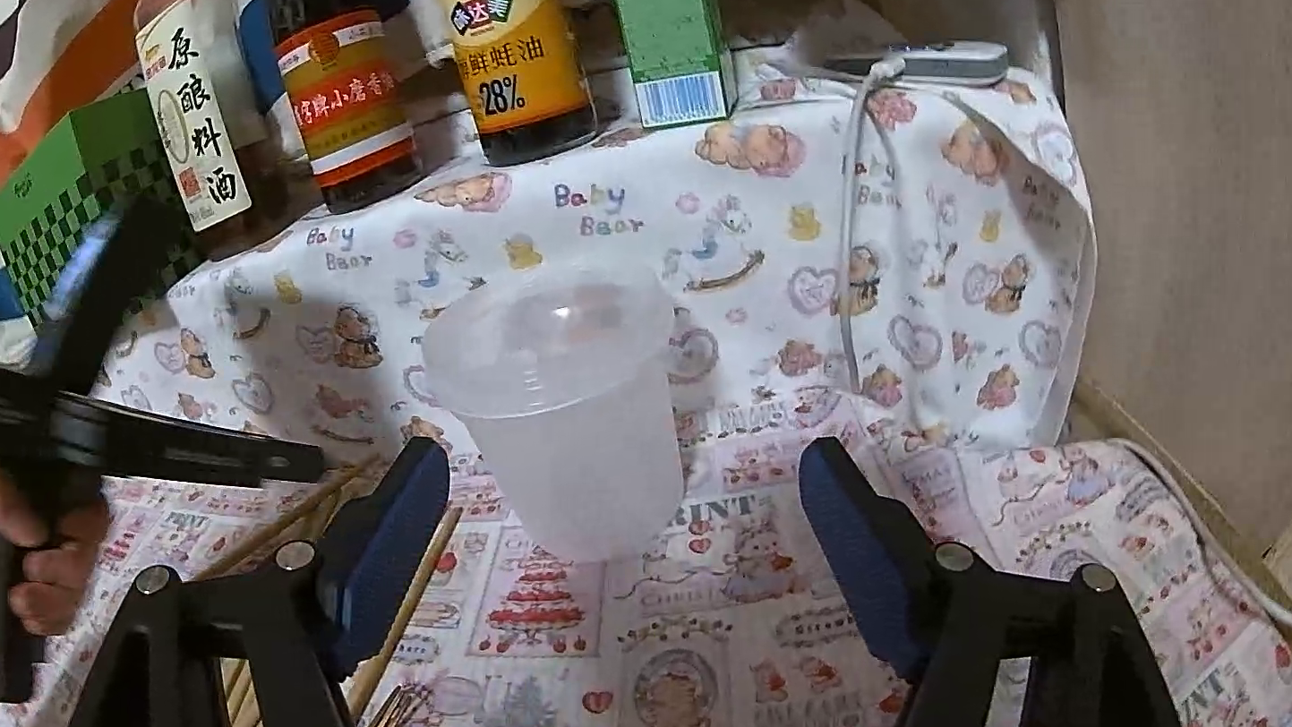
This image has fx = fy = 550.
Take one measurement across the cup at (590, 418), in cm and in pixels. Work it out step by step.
True span ≈ 13.5 cm
Edge pixels: (512, 275), (656, 537)
Apparent span = √((656 - 512)² + (537 - 275)²) = 299 px
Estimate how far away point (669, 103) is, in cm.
24.1
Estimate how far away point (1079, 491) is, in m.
0.170
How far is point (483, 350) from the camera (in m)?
0.209
